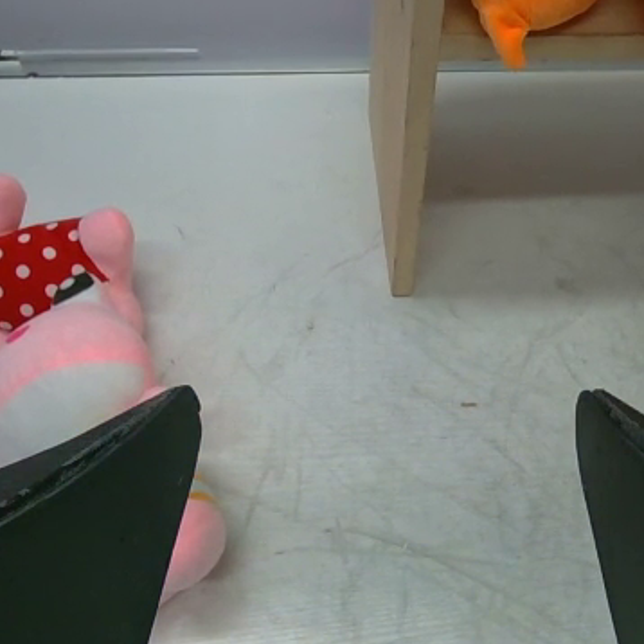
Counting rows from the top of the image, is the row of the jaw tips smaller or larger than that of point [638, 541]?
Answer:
smaller
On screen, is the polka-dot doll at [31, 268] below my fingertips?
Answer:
no
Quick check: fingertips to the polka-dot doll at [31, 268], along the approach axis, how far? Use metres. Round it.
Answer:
0.21 metres
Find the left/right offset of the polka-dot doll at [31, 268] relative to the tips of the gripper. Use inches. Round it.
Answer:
left: 9 inches
